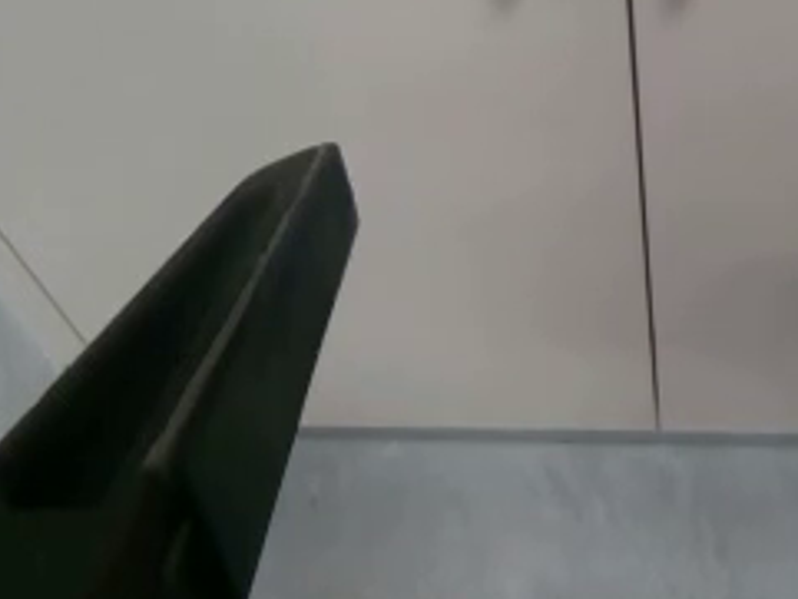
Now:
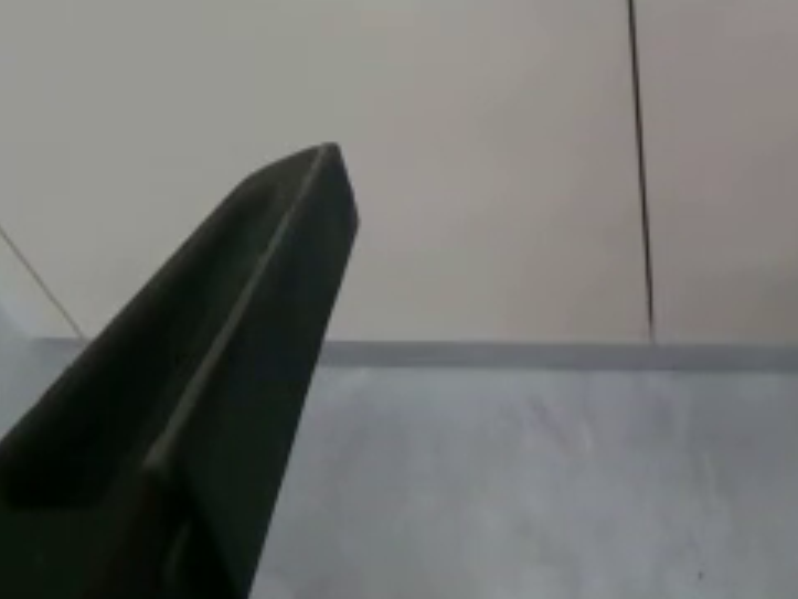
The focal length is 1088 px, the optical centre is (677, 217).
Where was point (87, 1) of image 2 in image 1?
[173, 168]
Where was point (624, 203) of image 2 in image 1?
[634, 324]
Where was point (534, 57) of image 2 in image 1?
[558, 215]
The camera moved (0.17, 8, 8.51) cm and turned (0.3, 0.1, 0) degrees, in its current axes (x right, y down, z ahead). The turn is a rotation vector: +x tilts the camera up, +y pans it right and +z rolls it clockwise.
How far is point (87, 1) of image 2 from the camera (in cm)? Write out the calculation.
Same point in image 1: (173, 168)
Lens distortion: small
Corrected for the turn = (173, 168) rotated by (-0.3, -0.1, 0) degrees = (171, 174)
Shift in y = 174 − 1 = 173 px
Pixels from centre = 174 − 217 = -43 px
Depth = (focal length × move down − pixels from centre × move ahead) ÷ shift = (1088 × 8 − (-43) × 8.51) ÷ 173 = (8704 − (-365.93)) ÷ 173 = 9069.93 ÷ 173 = 52.4 cm
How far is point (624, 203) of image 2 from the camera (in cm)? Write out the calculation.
Same point in image 1: (634, 324)
Lens distortion: small
Corrected for the turn = (634, 324) rotated by (-0.3, -0.1, 0) degrees = (632, 330)
Shift in y = 330 − 203 = 127 px
Pixels from centre = 330 − 217 = 113 px
Depth = (focal length × move down − pixels from centre × move ahead) ÷ shift = (1088 × 8 − 113 × 8.51) ÷ 127 = (8704 − 961.63) ÷ 127 = 7742.37 ÷ 127 = 61.0 cm
